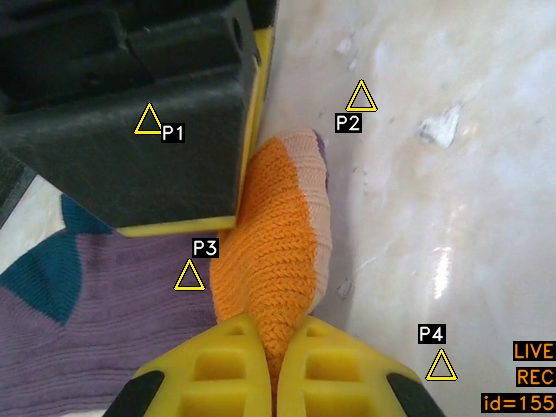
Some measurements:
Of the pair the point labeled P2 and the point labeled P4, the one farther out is the point labeled P2.
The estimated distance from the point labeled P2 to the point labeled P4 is 97 mm.
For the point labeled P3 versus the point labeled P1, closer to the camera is the point labeled P1.
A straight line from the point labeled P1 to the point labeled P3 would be 91 mm long.
